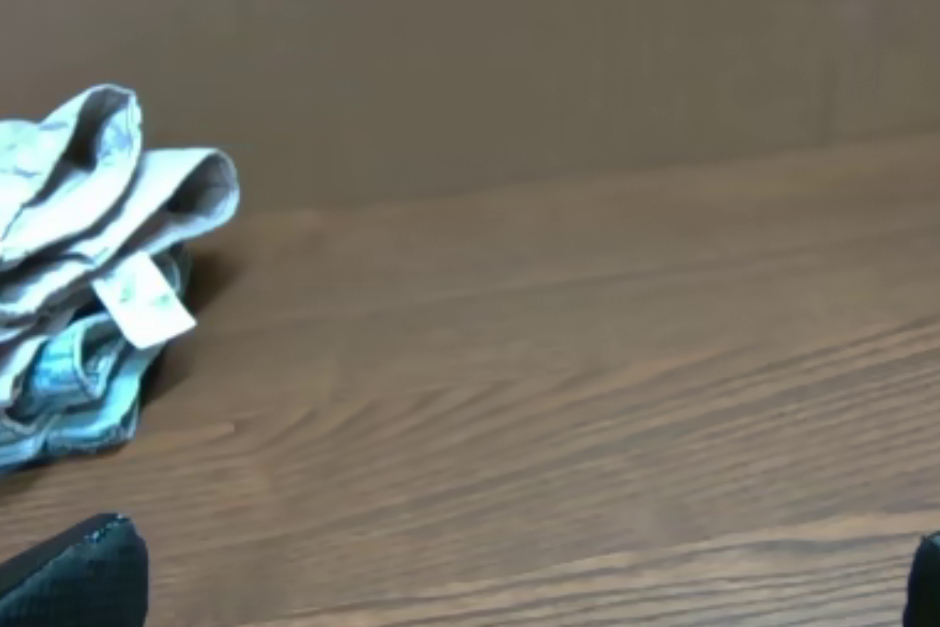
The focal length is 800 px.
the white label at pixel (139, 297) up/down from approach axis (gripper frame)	11.4 cm down
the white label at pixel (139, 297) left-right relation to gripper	left
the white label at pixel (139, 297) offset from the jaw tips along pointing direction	28.6 cm
